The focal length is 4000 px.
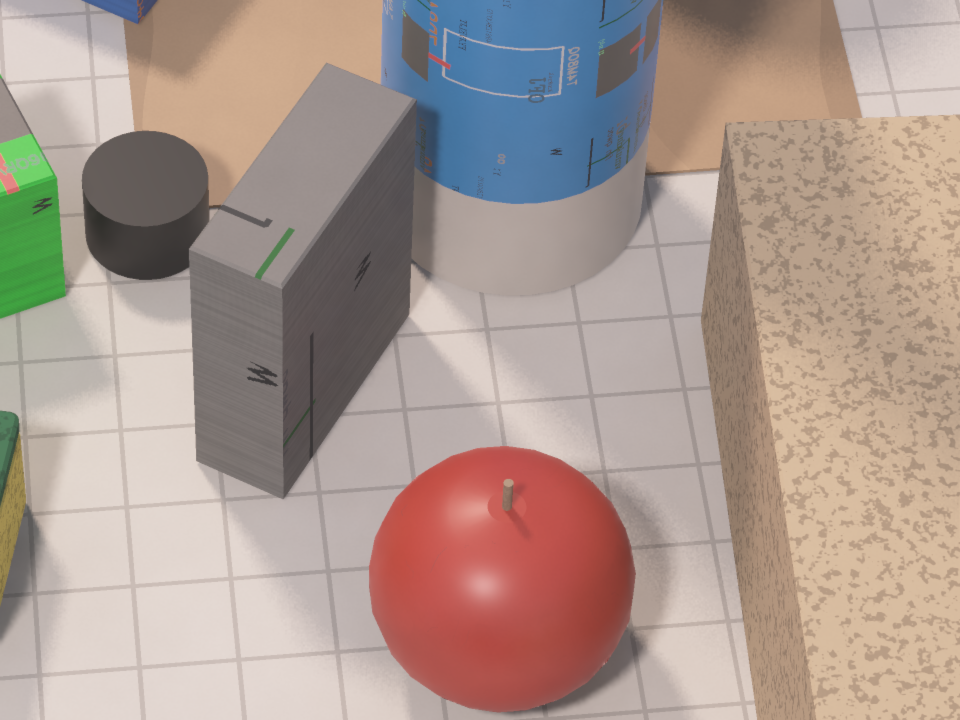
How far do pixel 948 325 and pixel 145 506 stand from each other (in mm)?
224

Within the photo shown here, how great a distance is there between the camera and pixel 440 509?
39.72 inches

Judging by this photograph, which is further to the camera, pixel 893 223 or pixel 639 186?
pixel 639 186

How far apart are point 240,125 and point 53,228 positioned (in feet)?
0.29

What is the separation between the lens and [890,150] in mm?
1055

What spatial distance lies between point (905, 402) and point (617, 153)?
135 mm

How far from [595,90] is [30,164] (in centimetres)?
15.5

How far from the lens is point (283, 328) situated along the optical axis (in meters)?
1.02

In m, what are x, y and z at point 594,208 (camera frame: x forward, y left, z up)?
(1.109, -0.032, 0.042)

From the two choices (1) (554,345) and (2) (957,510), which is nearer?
(2) (957,510)

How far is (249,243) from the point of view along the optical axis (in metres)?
1.02

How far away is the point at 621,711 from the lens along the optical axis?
41.14 inches

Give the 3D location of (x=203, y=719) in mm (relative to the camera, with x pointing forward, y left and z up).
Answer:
(1039, 72, -93)

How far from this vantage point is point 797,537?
97.6 cm

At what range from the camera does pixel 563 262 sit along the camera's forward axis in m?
1.12

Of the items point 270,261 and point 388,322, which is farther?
point 388,322

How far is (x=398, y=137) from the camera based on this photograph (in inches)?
41.36
